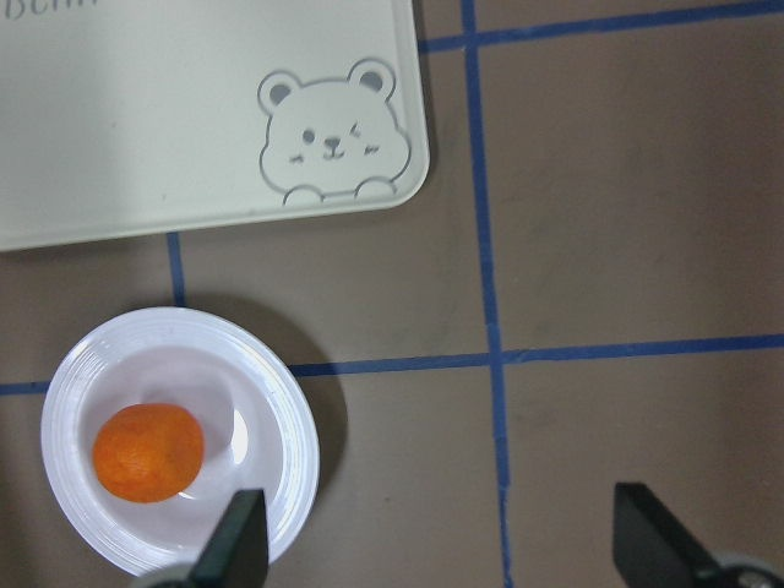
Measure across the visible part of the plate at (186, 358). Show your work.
Real span ~ 22.1 cm
Opposite edges: (43, 452), (313, 423)
Apparent span = sqrt((313 - 43)**2 + (452 - 423)**2) = 272 px
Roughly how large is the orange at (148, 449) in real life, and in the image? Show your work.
Real span ~ 6.9 cm
Opposite edges: (148, 404), (148, 501)
Apparent span = 501 - 404 = 97 px
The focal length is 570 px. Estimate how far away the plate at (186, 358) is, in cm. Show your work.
Depth = focal length * real span / apparent span = 570 * 22.1 / 272 = 46.3 cm
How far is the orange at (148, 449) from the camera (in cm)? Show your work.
Depth = focal length * real span / apparent span = 570 * 6.9 / 97 = 40.5 cm
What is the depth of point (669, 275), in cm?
41.9
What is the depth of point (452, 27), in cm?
41.2
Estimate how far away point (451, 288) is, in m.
0.437
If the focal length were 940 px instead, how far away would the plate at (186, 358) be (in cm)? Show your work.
Depth = focal length * real span / apparent span = 940 * 22.1 / 272 = 76.4 cm
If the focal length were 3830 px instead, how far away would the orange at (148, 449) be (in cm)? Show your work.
Depth = focal length * real span / apparent span = 3830 * 6.9 / 97 = 272.4 cm
